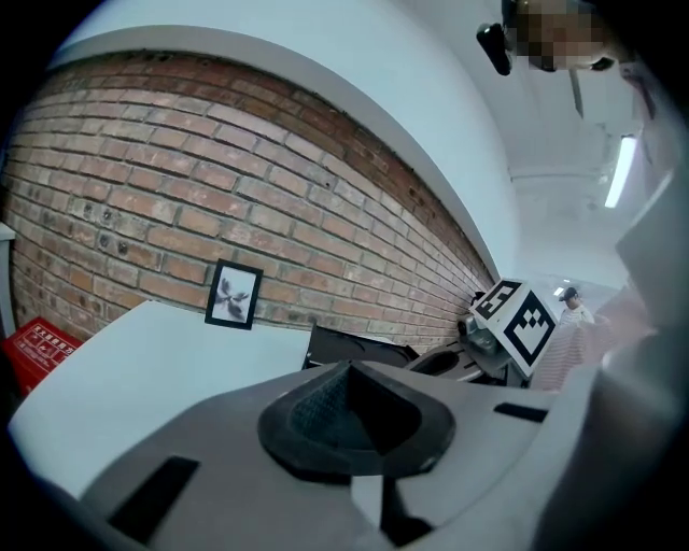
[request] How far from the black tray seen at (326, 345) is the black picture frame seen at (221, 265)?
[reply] Roughly 0.301 meters.
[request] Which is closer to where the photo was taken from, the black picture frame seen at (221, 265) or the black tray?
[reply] The black tray.
